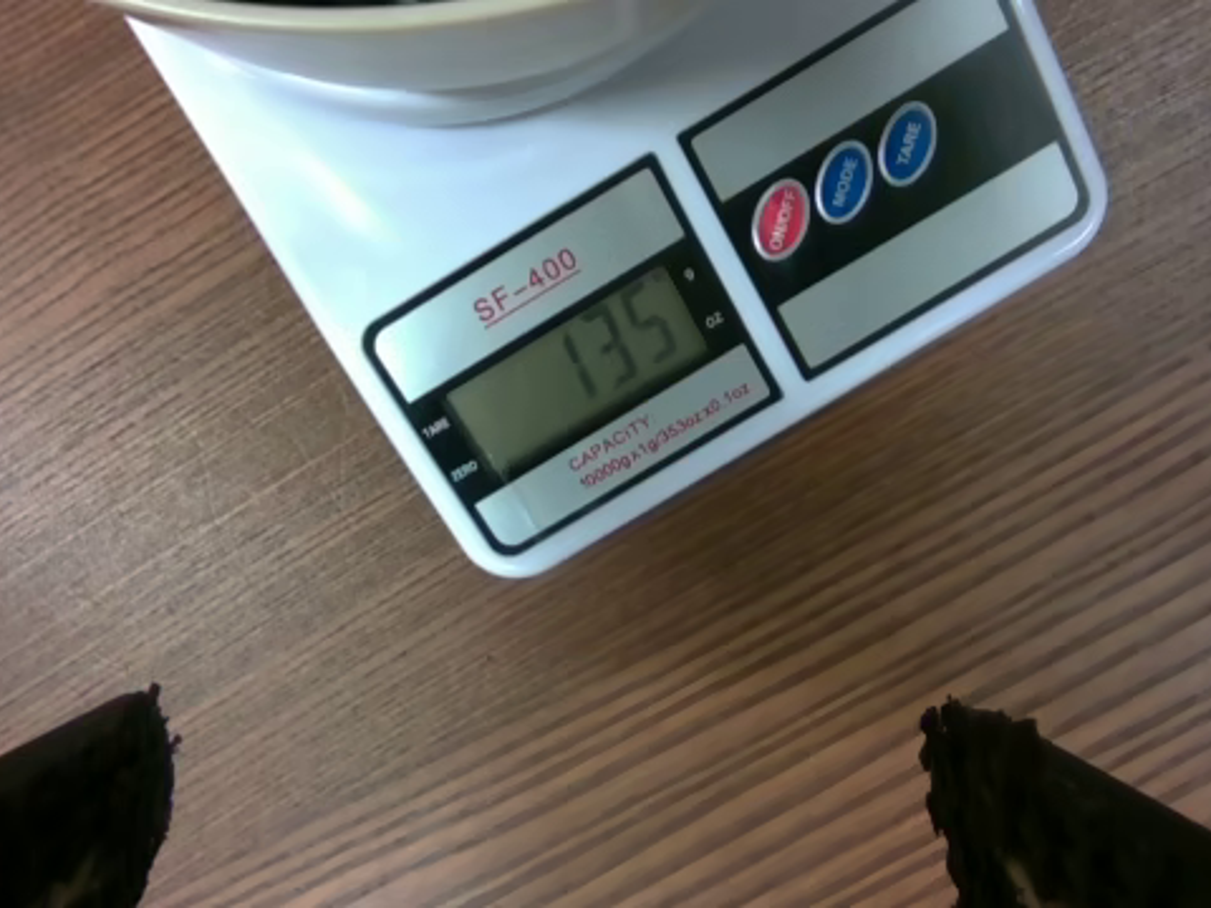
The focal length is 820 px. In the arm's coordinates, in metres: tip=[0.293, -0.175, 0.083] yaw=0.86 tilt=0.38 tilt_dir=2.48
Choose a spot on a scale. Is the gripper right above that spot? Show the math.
Scale: pixel (609, 276)
Going straight down, the gripper lands at: (575, 572)
Gap right in the image ≈ 0.006 m
Gap up in the image ≈ 0.063 m
Image right, in the arm's axes = (cos(yaw), sin(yaw)) = (cos(0.86), sin(0.86)) = (0.652, 0.758)
Image up, in the arm's axes = (-sin(yaw), cos(yaw)) = (-0.758, 0.652)
Move = gap right * image right + gap up * image up = 0.006 * (0.652, 0.758) + 0.063 * (-0.758, 0.652) = (-0.044, 0.046) m
New position = tip + move = (0.293, -0.175) + (-0.044, 0.046) = (0.249, -0.129) m
Length of the move = sqrt((-0.044)^2 + 0.046^2) = 0.064 m
Lined up (within 0.02 m)? 0.064 >= 0.02, so no
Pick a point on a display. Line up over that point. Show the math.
Display: pixel (626, 344)
Going straight down, the gripper lands at: (575, 572)
Gap right in the image ≈ 0.009 m
Gap up in the image ≈ 0.050 m
Image right, in the arm's axes = (cos(yaw), sin(yaw)) = (cos(0.86), sin(0.86)) = (0.652, 0.758)
Image up, in the arm's axes = (-sin(yaw), cos(yaw)) = (-0.758, 0.652)
Move = gap right * image right + gap up * image up = 0.009 * (0.652, 0.758) + 0.050 * (-0.758, 0.652) = (-0.032, 0.039) m
New position = tip + move = (0.293, -0.175) + (-0.032, 0.039) = (0.261, -0.136) m
Length of the move = sqrt((-0.032)^2 + 0.039^2) = 0.050 m
Lined up to begin with (within 0.02 m)? 0.050 >= 0.02, so no
